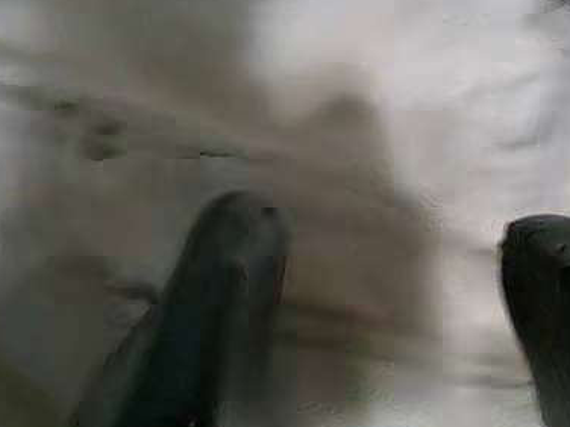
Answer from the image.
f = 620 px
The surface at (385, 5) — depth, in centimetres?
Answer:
About 16 cm.
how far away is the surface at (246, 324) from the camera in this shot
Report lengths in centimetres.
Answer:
About 7 cm.
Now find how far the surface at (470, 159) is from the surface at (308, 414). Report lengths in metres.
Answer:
About 0.08 m.
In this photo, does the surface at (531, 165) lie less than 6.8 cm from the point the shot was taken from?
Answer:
No.
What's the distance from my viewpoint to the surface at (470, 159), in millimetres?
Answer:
About 158 mm.
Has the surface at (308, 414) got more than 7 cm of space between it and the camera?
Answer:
Yes.
